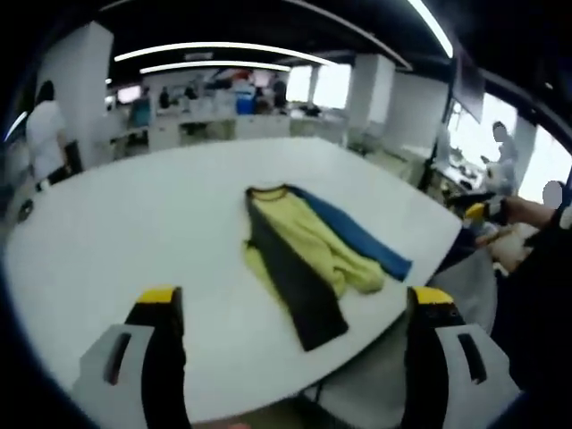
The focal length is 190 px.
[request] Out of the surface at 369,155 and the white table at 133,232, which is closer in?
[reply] The white table at 133,232.
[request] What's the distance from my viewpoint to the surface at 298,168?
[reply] 32.4 inches.
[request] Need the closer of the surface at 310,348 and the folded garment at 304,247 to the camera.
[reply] The surface at 310,348.
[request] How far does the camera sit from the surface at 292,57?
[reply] 176.6 inches.
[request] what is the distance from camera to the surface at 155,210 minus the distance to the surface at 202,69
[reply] -143.6 inches.
